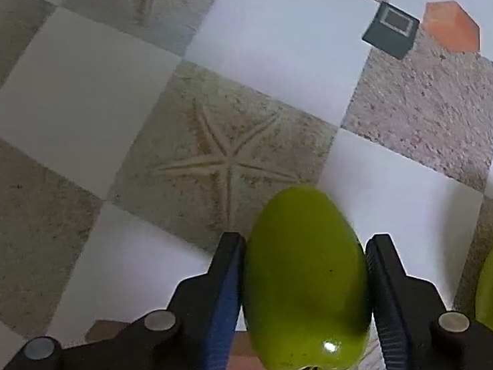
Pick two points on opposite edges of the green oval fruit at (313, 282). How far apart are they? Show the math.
Actual span: about 3.3 cm
Opposite edges: (243, 285), (367, 280)
Apparent span = sqrt((367 - 243)^2 + (285 - 280)^2) = 124 px
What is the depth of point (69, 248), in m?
0.125
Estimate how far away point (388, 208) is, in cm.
14.9
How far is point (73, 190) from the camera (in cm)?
13.1
